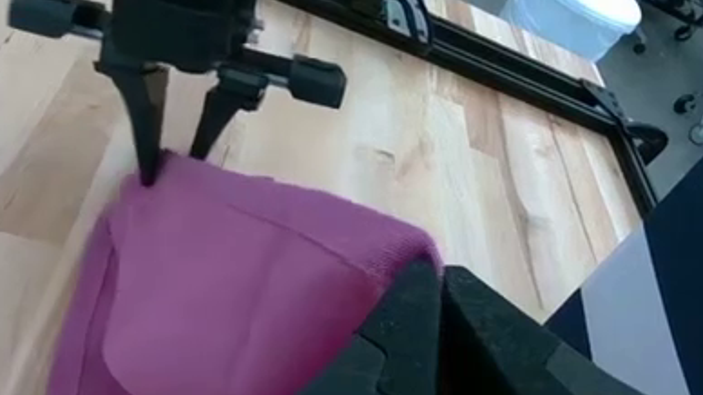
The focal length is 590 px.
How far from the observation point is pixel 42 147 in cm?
38.1

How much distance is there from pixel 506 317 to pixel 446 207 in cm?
43.8

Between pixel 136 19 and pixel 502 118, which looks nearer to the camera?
pixel 136 19

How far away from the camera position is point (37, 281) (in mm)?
328

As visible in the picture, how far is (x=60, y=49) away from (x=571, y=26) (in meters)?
1.723

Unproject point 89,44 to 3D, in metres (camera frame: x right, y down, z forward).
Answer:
(-0.200, -0.117, 0.454)

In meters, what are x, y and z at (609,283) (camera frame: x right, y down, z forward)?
(0.152, 0.051, 0.337)

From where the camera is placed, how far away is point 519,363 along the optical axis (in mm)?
68

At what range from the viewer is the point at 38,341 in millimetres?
310

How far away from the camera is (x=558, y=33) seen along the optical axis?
1861 millimetres

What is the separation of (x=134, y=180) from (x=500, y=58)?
48.2 centimetres

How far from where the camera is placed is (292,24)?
58.7 centimetres

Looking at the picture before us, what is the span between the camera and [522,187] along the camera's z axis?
584 mm

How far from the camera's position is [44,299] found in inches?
12.77

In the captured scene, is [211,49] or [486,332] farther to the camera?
[211,49]

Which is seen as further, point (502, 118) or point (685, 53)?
point (685, 53)

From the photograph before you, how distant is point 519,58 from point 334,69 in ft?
1.496

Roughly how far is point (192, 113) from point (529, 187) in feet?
1.101

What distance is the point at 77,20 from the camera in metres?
0.313

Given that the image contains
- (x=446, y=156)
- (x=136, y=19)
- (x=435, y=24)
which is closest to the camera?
(x=136, y=19)

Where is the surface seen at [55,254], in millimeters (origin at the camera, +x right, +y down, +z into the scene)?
(-169, 32, 343)

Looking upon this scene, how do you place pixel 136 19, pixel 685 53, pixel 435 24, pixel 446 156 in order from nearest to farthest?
pixel 136 19
pixel 446 156
pixel 435 24
pixel 685 53

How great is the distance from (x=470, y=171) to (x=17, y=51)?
1.269 feet
